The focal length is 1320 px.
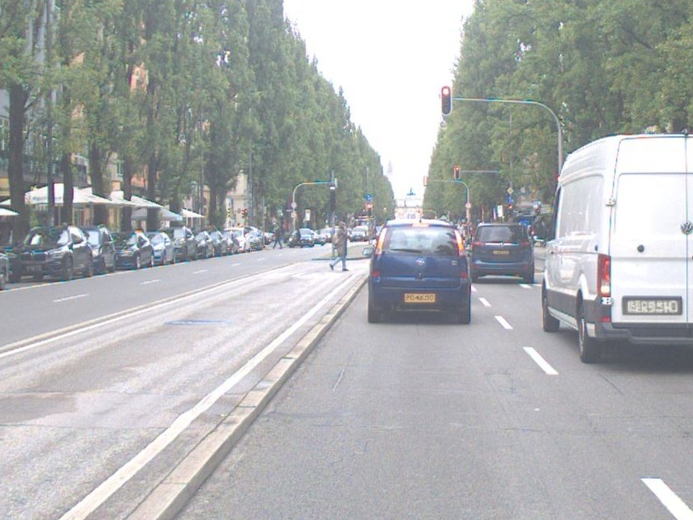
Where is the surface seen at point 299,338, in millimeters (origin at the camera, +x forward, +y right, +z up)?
(16916, -580, -954)

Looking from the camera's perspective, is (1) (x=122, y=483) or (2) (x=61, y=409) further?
(2) (x=61, y=409)

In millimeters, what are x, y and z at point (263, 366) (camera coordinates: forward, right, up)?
(13710, -852, -1038)

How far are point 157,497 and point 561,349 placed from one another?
10.1m

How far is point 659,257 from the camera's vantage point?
46.2ft

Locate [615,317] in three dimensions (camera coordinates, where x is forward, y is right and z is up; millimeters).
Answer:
(14032, 2895, -586)

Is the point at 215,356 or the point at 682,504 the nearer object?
the point at 682,504

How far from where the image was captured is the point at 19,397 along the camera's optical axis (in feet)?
36.9

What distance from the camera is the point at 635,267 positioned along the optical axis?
46.3ft

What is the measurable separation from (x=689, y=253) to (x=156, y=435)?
7.09m

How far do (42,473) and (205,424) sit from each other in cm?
201

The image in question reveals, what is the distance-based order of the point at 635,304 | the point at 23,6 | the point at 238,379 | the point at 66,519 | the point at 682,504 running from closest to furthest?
the point at 66,519 < the point at 682,504 < the point at 238,379 < the point at 635,304 < the point at 23,6

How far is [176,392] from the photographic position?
11.5m

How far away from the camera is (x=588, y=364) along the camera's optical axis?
48.8ft

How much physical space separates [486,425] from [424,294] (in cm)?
1057

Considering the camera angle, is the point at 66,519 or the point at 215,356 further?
the point at 215,356

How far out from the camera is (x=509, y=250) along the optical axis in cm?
3572

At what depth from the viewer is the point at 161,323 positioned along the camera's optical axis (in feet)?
64.5

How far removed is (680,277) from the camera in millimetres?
14052

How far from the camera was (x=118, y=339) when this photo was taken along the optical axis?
664 inches

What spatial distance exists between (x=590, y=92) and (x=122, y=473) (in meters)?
54.3

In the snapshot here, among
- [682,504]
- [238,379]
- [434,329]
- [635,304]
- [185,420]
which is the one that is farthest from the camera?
[434,329]

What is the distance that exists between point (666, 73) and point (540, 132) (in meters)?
39.2
